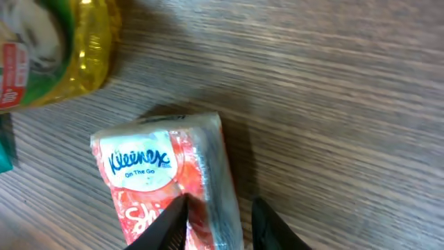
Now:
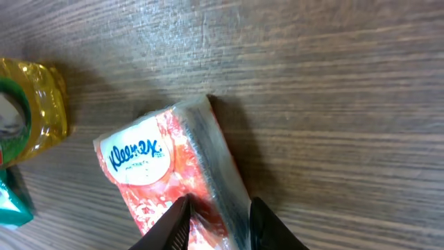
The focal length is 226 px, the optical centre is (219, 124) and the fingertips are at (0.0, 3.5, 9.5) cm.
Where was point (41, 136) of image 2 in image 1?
[70, 82]
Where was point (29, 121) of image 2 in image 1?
[68, 59]
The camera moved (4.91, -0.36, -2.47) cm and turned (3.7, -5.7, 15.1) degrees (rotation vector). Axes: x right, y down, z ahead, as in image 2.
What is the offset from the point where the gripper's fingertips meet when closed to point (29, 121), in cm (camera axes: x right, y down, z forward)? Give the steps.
Match in image 1: (68, 59)
Lens distortion: small
With the camera's turn undone = (68, 59) rotated by (-3.7, 5.7, -15.1) degrees = (91, 113)
Disparity in x = 91 - 29 = 62 px
Pixels from centre = 91 - 219 = -128 px
Depth = (focal length * move right - pixels from centre * move ahead) / disparity = (226 * 4.91 - (-128) * (-2.47)) / 62 = (1109.66 - 316.16) / 62 = 793.5 / 62 = 12.8 cm
Right of the camera = (x - centre x) * depth / focal length = (29 - 219) * 12.8 / 226 = -10.8 cm
Down from the camera = (y - centre y) * depth / focal length = (121 - 124) * 12.8 / 226 = -0.2 cm
From the fingertips = (right, down, depth) - fingertips = (-10.8, -0.2, 12.8) - (0.0, 3.5, 9.5) = (-10.8, -3.7, 3.3) cm
Between the fingers? no
